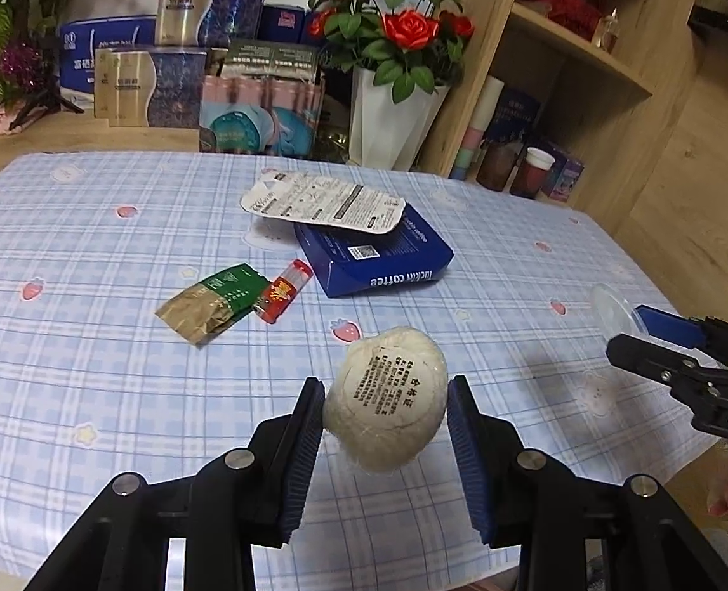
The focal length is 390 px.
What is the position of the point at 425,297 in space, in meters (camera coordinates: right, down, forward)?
(0.066, 0.002, 0.419)

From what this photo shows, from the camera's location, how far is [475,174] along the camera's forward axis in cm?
82.2

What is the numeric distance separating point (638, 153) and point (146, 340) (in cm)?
96.5

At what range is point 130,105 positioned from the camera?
61.9 cm

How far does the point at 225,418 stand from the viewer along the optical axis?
26.2 cm

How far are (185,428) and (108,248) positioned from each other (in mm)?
233

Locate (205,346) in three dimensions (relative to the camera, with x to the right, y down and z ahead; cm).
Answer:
(-13.1, 4.2, 30.2)

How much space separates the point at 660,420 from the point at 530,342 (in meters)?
0.20

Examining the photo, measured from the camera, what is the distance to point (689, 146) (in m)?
0.61

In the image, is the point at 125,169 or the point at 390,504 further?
the point at 125,169

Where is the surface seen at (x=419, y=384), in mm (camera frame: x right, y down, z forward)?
(18, 29, 123)

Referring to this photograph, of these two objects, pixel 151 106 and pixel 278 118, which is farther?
pixel 151 106

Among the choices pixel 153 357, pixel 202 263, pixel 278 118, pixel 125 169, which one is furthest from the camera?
pixel 278 118

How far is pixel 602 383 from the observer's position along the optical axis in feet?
1.25

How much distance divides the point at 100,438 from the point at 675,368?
35.4 centimetres

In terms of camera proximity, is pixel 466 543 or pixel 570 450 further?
pixel 570 450

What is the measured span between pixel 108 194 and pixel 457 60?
0.59 meters

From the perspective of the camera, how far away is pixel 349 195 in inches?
16.08

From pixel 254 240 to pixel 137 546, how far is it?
39.3 centimetres

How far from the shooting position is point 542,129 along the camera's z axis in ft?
3.13

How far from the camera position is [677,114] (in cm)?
61.4

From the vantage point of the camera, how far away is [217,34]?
598 mm

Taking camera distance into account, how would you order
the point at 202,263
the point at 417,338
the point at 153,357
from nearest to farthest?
the point at 417,338, the point at 153,357, the point at 202,263
